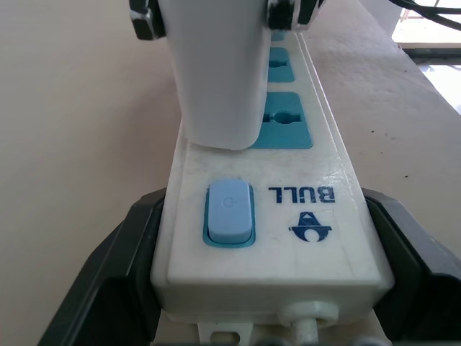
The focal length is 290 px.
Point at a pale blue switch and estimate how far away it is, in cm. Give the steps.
Position in the image: (229, 200)
Endpoints: (208, 211), (251, 211)
Apparent size = 251 - 208 = 43 px
Physical size ≈ 1.1 cm
Distance = focal length * physical size / apparent size = 290 * 1.1 / 43 = 7.4 cm
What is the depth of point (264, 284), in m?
0.07
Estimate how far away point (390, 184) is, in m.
0.12
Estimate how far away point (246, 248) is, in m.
0.07
